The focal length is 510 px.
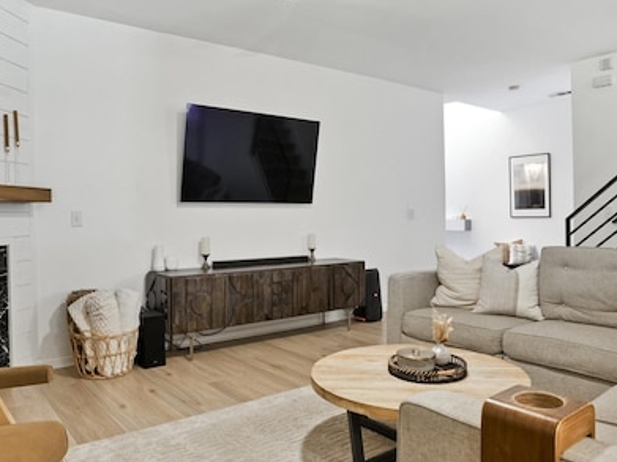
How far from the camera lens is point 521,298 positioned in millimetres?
3217

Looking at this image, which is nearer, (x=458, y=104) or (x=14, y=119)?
(x=14, y=119)

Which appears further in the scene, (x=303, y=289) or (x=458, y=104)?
(x=458, y=104)

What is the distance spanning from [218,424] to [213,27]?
303 centimetres

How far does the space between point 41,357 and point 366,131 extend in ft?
12.6

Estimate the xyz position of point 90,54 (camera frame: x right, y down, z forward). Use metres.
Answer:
(-1.68, -1.36, 3.87)

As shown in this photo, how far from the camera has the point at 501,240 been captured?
7843 millimetres

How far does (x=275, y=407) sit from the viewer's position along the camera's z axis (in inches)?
115

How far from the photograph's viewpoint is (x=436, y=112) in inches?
253

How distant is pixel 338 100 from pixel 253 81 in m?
1.07

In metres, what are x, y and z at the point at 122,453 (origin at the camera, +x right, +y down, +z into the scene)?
(-0.87, 1.04, 2.39)

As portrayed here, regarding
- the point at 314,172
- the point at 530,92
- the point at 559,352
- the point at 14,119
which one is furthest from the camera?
the point at 530,92

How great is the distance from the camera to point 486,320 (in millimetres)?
3154

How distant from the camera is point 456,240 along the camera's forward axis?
8.47 meters

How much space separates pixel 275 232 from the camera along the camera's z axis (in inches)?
193

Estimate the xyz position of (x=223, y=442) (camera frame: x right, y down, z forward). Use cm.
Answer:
(-42, 103, 250)

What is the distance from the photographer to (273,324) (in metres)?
4.85

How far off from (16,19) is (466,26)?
339cm

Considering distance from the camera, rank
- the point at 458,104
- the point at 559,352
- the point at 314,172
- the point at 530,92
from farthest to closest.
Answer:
the point at 458,104 → the point at 530,92 → the point at 314,172 → the point at 559,352

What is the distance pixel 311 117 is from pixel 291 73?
0.48 m

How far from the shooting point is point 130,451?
7.89 ft

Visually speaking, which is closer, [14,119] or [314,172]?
[14,119]

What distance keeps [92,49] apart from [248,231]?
1980 mm
